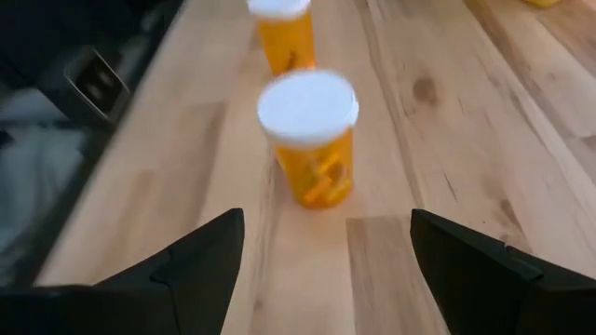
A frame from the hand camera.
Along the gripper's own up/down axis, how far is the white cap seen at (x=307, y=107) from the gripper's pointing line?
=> up: 3.3 cm
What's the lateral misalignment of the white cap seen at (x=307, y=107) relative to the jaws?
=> left: 0.9 cm
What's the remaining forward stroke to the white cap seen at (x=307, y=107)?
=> 4.7 cm
